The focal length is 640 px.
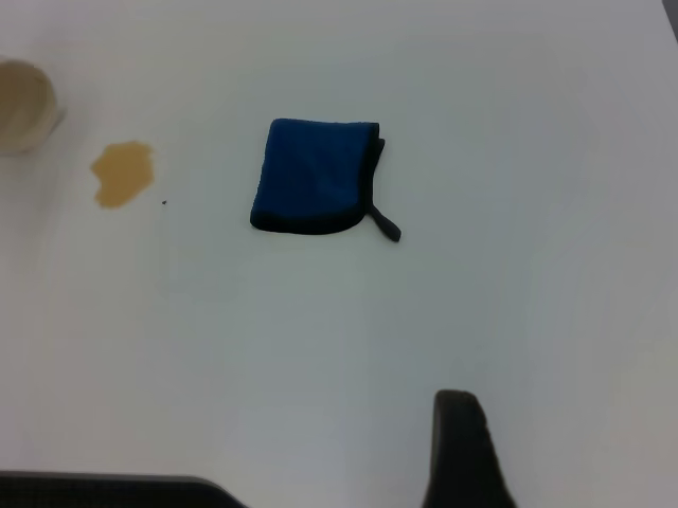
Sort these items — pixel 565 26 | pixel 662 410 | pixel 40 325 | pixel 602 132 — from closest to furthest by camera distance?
pixel 662 410, pixel 40 325, pixel 602 132, pixel 565 26

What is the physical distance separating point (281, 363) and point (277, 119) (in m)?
0.253

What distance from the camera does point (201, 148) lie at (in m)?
0.624

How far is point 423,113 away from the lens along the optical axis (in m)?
0.636

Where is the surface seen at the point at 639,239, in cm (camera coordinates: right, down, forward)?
(25.9, -1.7, 55.0)

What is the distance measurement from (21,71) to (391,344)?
17.36 inches

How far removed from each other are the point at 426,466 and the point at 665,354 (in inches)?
8.07

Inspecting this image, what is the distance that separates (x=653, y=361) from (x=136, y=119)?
513mm

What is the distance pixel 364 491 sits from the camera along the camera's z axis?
450mm

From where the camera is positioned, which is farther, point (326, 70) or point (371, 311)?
point (326, 70)

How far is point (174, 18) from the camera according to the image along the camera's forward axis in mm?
725

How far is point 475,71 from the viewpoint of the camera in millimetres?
664

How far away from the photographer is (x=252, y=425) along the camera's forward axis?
0.478 metres

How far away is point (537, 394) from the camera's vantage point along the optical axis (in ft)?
1.583

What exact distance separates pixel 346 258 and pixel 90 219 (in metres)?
0.234

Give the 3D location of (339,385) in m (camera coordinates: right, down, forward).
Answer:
(0.005, 0.097, 0.492)

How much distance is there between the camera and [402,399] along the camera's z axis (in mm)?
484

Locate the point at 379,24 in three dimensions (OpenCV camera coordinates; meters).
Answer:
(0.051, -0.257, 0.709)

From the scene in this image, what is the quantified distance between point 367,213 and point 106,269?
23.0cm

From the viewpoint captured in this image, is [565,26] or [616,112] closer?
[616,112]

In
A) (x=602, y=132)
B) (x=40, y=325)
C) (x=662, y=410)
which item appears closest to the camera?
(x=662, y=410)

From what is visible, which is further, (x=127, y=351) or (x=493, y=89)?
(x=493, y=89)

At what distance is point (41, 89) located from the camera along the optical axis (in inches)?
24.84
